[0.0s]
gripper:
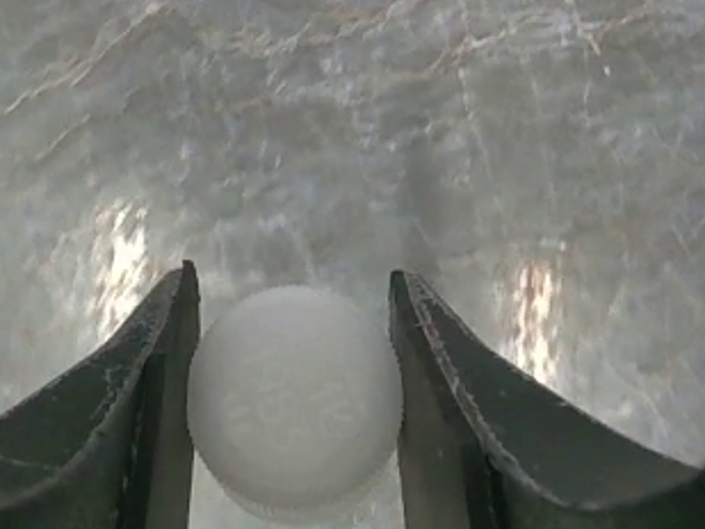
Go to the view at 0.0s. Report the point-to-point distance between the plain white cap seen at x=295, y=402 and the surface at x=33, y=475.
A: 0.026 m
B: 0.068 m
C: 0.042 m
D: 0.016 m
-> B
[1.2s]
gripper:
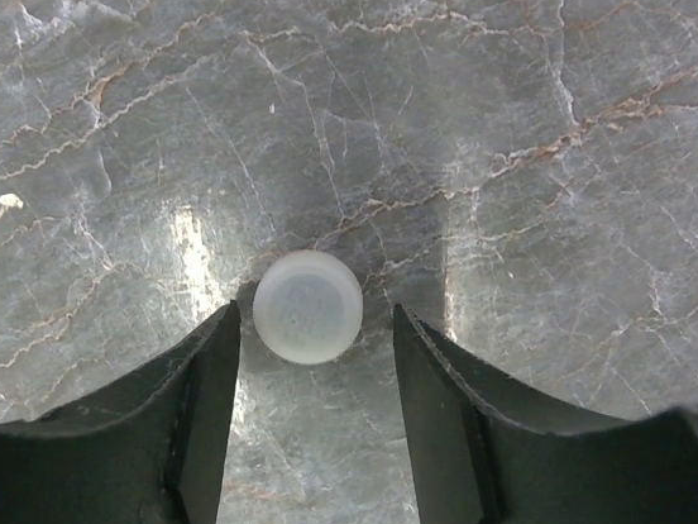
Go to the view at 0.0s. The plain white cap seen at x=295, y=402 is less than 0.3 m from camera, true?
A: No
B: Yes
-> B
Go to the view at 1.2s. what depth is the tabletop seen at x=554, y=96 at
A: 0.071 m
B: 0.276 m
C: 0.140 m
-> C
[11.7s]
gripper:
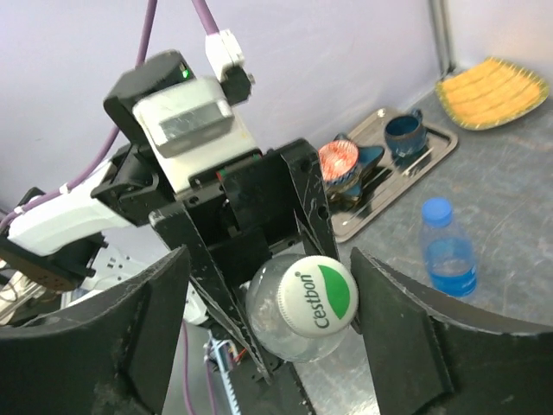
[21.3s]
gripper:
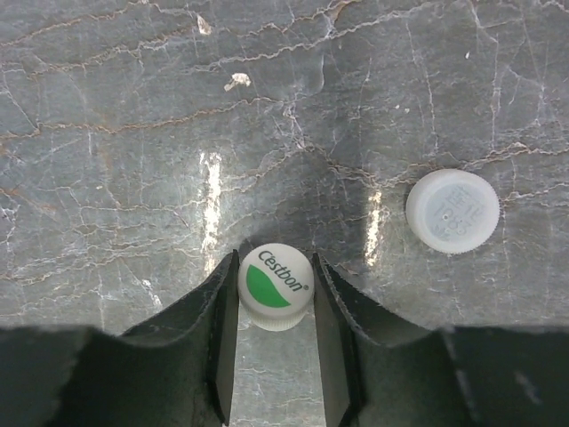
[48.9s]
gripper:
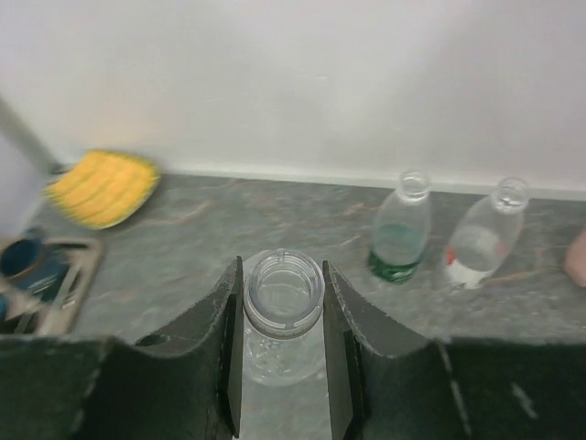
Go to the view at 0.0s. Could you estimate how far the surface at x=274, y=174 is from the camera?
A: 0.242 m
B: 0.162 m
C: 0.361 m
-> A
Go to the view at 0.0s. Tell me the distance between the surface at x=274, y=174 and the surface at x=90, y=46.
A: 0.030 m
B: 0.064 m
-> B
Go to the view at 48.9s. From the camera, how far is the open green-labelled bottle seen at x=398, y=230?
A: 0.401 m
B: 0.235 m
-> A
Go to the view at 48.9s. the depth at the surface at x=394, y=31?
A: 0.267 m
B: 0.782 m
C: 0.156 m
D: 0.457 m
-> D
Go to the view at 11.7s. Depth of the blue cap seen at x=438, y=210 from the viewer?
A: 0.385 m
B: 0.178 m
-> A
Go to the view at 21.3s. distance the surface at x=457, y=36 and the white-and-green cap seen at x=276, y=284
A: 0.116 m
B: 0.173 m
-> A
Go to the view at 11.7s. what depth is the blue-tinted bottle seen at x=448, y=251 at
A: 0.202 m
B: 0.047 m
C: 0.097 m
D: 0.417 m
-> D
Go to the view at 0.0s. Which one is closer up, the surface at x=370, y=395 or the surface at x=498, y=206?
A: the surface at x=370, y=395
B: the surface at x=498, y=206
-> A
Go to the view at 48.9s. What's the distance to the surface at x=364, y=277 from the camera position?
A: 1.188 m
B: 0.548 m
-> B
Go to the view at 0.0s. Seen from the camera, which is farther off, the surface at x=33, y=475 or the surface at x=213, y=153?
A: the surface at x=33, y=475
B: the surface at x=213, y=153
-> B
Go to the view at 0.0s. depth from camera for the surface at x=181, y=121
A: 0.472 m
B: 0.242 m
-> B
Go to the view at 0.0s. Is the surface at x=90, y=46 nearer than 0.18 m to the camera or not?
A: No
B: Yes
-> A
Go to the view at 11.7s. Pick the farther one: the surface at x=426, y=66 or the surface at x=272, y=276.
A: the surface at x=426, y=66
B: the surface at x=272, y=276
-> A
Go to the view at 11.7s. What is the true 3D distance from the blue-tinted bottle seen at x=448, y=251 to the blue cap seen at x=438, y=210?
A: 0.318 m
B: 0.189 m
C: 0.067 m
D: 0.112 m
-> C
